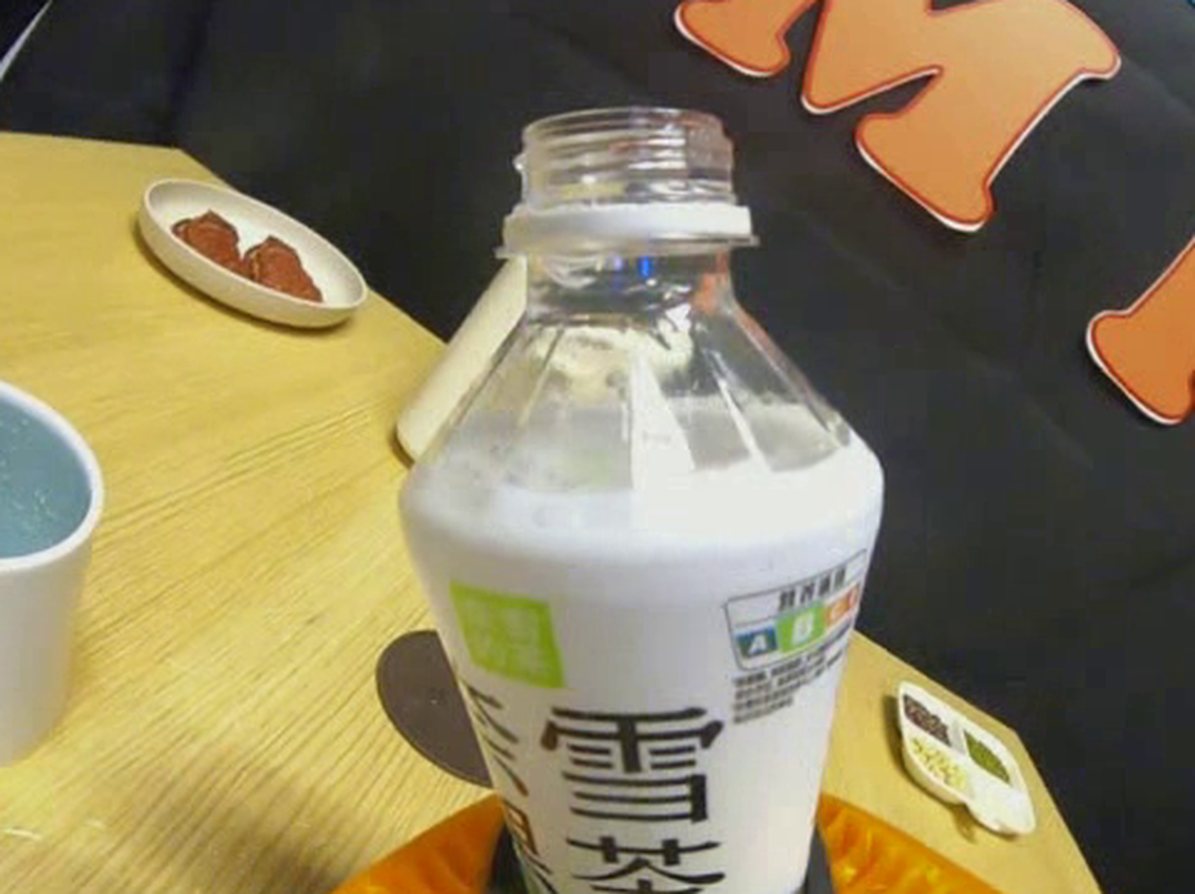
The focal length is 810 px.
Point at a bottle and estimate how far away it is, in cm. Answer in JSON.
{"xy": [649, 629], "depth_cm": 7.8}
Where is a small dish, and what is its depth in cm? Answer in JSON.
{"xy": [252, 252], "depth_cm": 64.0}
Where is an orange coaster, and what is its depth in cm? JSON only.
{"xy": [428, 706], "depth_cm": 32.5}
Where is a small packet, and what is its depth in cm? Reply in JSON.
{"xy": [965, 758], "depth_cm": 58.4}
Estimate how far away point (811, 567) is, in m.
0.08
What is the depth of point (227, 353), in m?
0.51
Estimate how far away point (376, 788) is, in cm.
26.5
